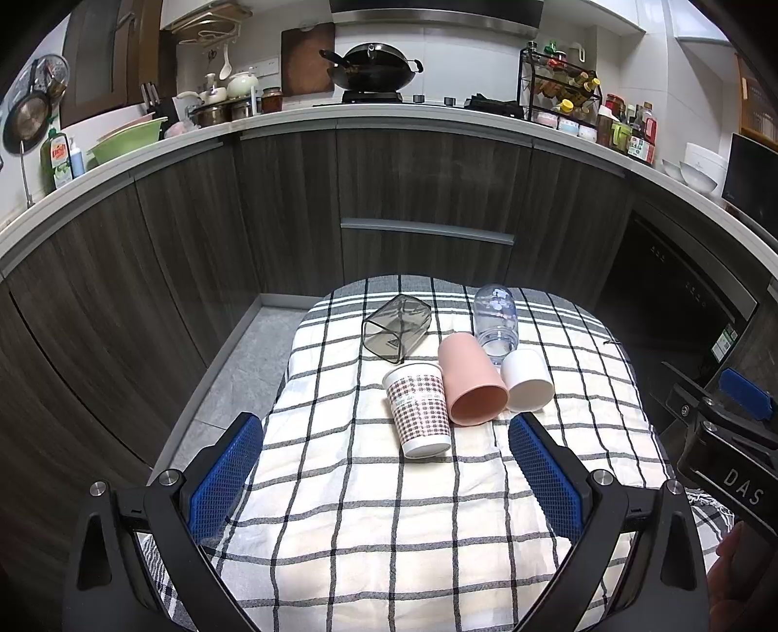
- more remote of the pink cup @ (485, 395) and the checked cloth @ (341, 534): The pink cup.
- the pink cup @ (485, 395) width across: 65 millimetres.
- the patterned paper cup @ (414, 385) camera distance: 313 millimetres.
